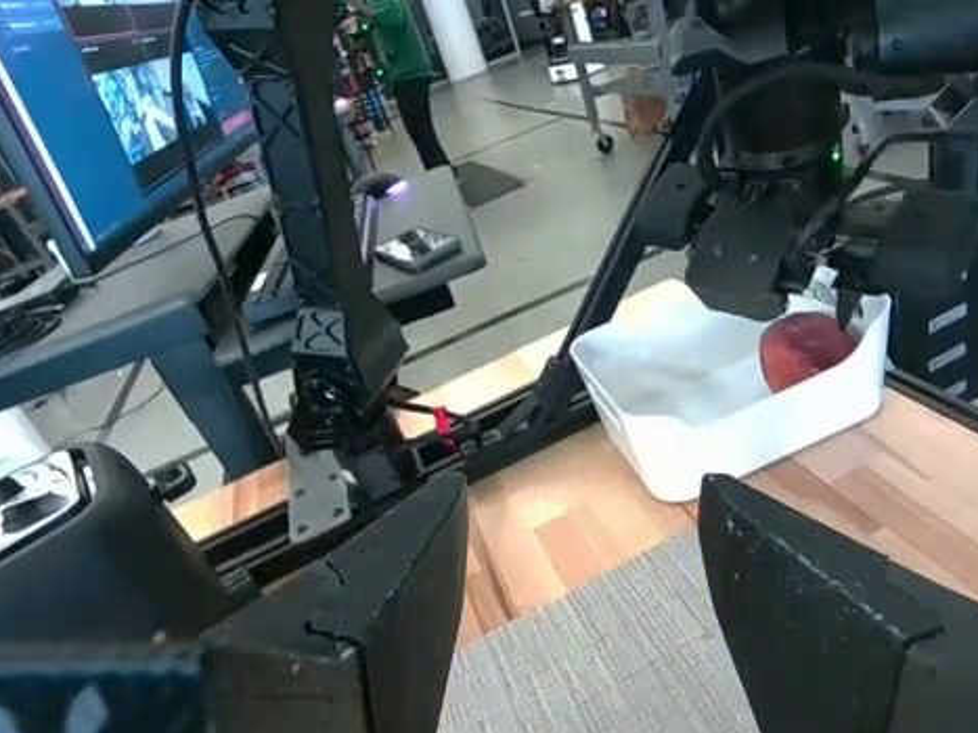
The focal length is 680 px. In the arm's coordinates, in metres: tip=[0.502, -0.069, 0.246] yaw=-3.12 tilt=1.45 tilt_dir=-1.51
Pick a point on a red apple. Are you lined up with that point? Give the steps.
Red apple: pixel (807, 346)
Going straight down, the gripper lands: below the image
Gap right in the image ~ 0.135 m
Gap up in the image ~ 0.338 m
Image right, in the arm's axes = (cos(yaw), sin(yaw)) = (cos(-3.12), sin(-3.12)) = (-1.000, -0.022)
Image up, in the arm's axes = (-sin(yaw), cos(yaw)) = (0.022, -1.000)
Move = gap right * image right + gap up * image up = 0.135 * (-1.000, -0.022) + 0.338 * (0.022, -1.000) = (-0.128, -0.341) m
Goal = tip + move = (0.502, -0.069) + (-0.128, -0.341) = (0.374, -0.410) m
Distance to move = sqrt((-0.128)**2 + (-0.341)**2) = 0.364 m
Lined up (within 0.02 m)? 0.364 >= 0.02, so no
